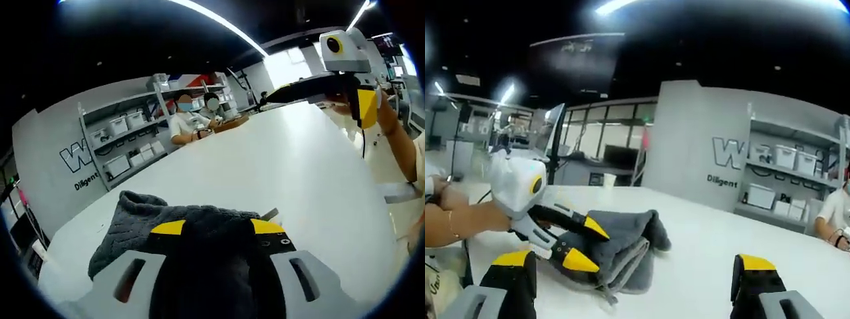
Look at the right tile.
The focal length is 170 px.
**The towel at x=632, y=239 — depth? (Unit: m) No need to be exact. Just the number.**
0.28

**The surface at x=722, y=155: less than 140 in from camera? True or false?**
True.

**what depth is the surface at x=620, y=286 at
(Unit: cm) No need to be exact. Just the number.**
20

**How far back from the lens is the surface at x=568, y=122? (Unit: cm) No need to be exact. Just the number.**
576

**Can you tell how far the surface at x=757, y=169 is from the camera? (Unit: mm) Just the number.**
2172

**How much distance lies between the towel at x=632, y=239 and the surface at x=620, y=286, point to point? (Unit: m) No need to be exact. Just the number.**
0.09

